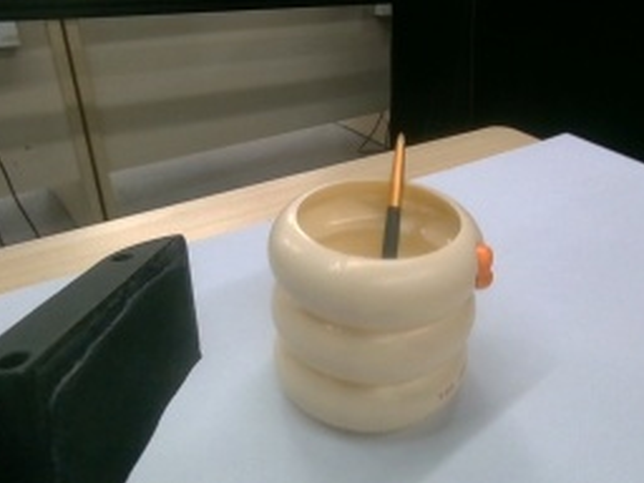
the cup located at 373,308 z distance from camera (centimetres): 22.5
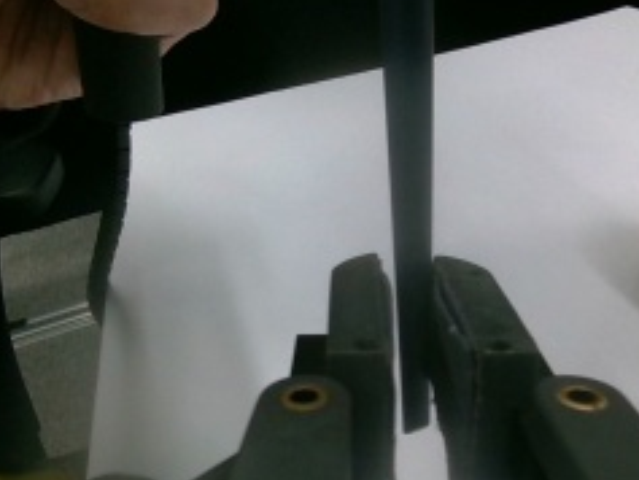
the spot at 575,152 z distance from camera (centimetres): 37.1
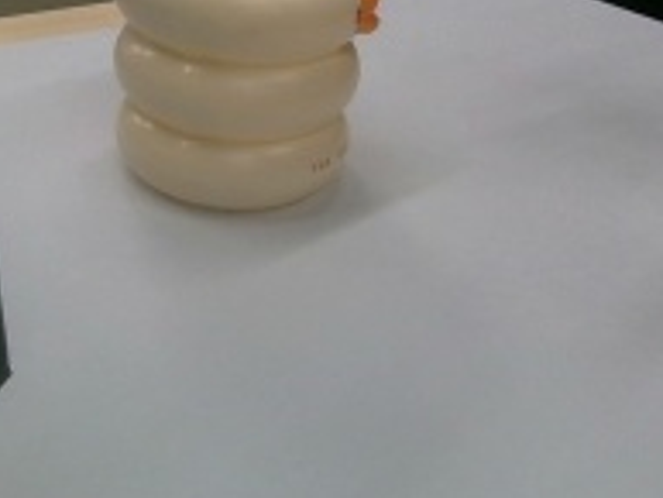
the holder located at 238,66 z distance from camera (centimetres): 26.9
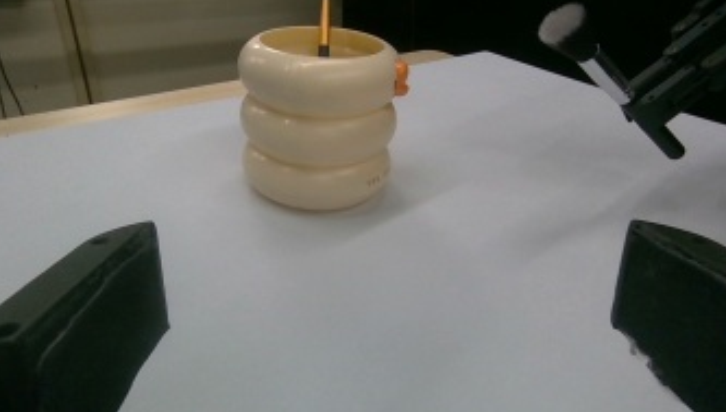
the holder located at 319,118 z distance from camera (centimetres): 27.2
